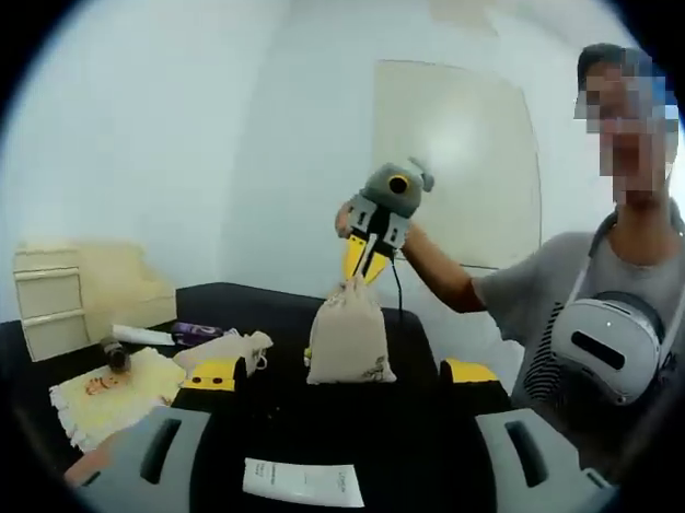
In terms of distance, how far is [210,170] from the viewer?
0.667m

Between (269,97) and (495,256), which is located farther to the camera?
(269,97)

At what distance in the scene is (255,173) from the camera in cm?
75.0

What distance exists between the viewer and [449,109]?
0.607 m

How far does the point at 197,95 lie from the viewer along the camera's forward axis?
0.505 meters

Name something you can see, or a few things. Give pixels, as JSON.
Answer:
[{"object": "cloth pouch", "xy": [347, 336]}]

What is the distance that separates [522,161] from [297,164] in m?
0.783

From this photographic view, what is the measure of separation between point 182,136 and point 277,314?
0.605m

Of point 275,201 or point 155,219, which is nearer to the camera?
point 155,219

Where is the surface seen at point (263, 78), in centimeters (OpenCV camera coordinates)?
(-34.3, -76.3, 73.1)

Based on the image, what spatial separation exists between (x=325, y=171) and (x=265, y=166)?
8.90 inches

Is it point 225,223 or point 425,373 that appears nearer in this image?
point 425,373

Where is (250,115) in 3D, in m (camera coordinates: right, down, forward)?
(-0.371, -0.563, 0.748)

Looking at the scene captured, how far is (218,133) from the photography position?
658 mm

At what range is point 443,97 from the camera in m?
0.606

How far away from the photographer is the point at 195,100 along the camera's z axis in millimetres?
504

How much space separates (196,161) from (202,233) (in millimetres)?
246

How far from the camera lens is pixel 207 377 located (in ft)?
0.248
